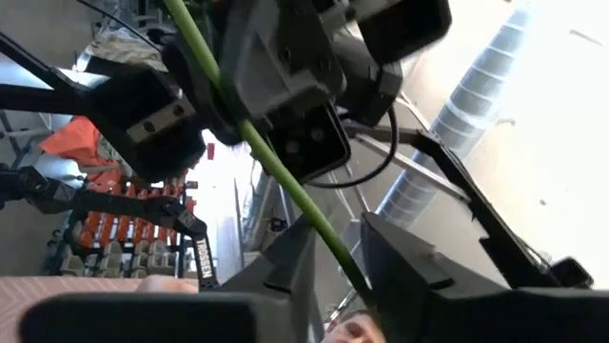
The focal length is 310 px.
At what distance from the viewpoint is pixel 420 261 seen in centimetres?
6.8

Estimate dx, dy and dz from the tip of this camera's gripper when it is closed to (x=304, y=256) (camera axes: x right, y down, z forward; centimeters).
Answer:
(-1.1, 0.2, -3.1)

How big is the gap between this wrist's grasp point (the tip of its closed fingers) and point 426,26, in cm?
11.5

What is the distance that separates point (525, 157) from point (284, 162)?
195.0 centimetres

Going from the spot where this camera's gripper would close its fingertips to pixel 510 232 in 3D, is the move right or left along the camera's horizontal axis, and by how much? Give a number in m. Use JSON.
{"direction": "right", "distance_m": 0.385}

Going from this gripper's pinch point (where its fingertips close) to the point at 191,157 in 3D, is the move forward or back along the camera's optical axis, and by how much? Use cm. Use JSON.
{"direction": "forward", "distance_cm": 8.8}

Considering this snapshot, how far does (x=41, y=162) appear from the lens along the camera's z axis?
237.3cm

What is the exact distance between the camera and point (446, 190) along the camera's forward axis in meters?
0.611

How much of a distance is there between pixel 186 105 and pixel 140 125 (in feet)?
0.100

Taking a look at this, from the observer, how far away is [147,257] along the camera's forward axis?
3.305 meters

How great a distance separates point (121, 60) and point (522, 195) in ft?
13.490

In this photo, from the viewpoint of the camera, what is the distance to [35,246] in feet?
8.790

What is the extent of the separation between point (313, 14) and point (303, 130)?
0.078 m

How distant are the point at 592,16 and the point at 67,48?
3944 millimetres

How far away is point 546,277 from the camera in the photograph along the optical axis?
548 millimetres

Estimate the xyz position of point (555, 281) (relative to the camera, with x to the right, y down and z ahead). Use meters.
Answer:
(0.448, 0.193, 0.549)

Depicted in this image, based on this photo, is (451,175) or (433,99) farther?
(433,99)

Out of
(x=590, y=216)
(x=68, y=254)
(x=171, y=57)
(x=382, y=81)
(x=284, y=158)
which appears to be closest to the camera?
(x=171, y=57)

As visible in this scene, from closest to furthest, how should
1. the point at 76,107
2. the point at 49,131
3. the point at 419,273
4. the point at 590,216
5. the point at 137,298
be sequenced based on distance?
the point at 137,298 → the point at 419,273 → the point at 76,107 → the point at 590,216 → the point at 49,131

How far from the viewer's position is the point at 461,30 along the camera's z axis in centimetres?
230.8

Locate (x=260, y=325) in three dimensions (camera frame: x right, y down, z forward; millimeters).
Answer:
(-6, 20, 41)

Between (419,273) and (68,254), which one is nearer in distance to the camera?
(419,273)

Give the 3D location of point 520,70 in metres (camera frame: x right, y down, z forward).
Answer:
(1.088, -0.528, 1.557)

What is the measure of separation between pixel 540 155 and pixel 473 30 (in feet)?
3.612

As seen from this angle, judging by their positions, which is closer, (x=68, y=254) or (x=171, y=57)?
(x=171, y=57)

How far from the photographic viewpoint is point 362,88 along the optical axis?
0.798 feet

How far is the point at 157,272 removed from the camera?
10.733 feet
